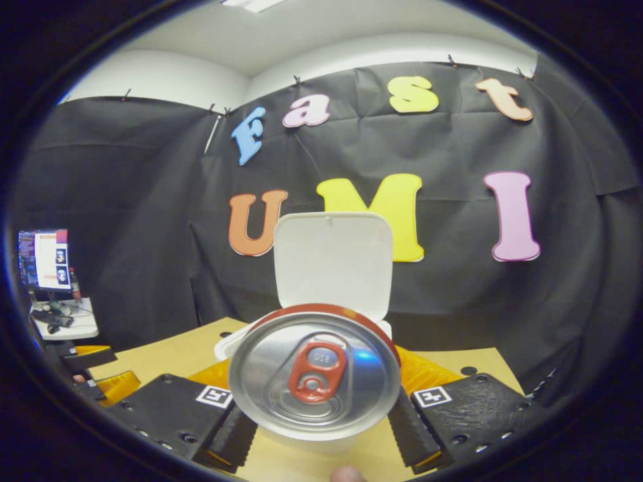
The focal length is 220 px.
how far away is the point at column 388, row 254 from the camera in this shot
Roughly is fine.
About 0.29m
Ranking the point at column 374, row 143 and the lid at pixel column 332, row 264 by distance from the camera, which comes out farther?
The point at column 374, row 143
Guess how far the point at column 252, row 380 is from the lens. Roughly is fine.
About 0.07m
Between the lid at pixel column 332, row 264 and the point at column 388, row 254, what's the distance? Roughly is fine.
About 0.09m
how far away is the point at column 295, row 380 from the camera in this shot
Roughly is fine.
About 0.07m
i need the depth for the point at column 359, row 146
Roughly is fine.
About 0.70m
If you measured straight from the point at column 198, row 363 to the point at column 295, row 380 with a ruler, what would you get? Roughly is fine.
About 0.68m
